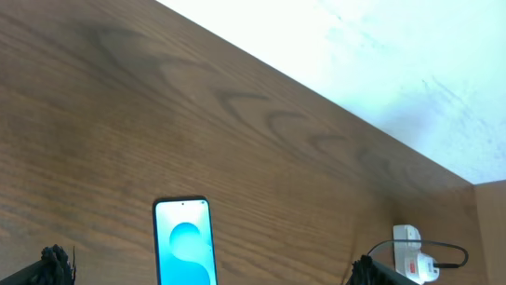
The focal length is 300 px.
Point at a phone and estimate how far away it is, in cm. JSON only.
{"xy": [185, 255], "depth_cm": 36.5}
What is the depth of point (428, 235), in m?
0.693
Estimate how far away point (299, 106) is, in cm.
55.0
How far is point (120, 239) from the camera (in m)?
0.338
